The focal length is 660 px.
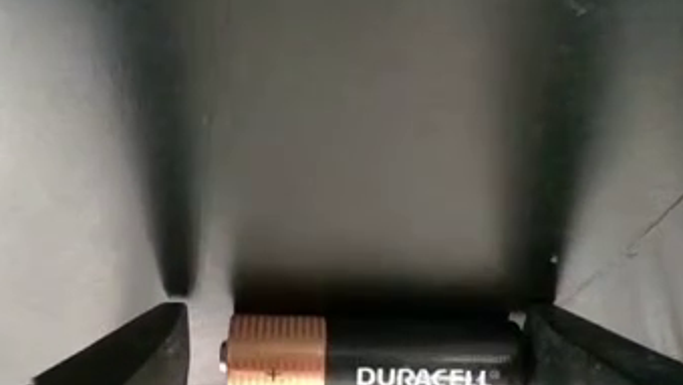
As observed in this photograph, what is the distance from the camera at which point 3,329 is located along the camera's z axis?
11.4 cm

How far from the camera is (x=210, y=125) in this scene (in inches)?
2.98

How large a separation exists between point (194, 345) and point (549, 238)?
66mm

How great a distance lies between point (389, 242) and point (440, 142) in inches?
0.93

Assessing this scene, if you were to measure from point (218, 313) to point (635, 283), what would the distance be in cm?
6.8

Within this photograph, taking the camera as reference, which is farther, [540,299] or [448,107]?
[540,299]

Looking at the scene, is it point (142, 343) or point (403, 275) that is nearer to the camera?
point (142, 343)

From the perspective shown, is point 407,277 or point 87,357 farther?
point 407,277

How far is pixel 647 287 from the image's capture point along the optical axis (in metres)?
0.10

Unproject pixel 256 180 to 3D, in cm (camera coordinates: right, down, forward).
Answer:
(-1.1, -0.2, 8.5)

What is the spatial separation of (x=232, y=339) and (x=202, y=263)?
15mm

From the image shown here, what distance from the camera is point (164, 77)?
0.07m

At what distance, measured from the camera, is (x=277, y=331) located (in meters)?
0.11

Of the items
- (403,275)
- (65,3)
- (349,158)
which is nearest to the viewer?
(65,3)

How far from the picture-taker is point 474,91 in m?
0.07

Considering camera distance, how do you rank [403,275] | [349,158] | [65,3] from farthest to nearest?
[403,275] > [349,158] > [65,3]

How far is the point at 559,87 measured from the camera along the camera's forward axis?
72 mm

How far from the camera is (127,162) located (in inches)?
3.18

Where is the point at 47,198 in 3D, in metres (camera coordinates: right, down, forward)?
(-0.040, 0.001, 0.086)

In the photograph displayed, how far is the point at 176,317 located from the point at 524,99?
57mm

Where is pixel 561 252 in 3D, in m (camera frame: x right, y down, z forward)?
(0.032, 0.009, 0.099)

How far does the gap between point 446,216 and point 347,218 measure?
0.01m

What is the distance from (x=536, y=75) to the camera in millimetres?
71
